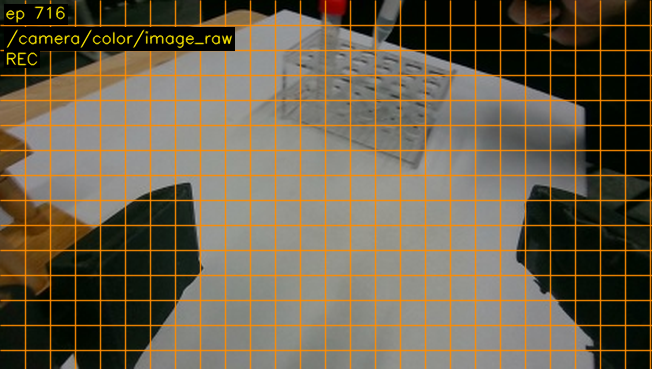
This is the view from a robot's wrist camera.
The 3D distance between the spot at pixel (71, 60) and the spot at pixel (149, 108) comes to 162 cm.
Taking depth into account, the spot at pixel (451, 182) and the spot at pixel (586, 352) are 16 cm apart.
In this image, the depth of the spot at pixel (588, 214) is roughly 7 cm.
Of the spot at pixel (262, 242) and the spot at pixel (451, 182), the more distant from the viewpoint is the spot at pixel (451, 182).
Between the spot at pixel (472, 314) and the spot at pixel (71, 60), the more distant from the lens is the spot at pixel (71, 60).
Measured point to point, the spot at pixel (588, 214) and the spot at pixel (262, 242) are 21 cm apart.
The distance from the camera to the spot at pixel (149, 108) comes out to 35 cm.
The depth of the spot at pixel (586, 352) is 22 cm.
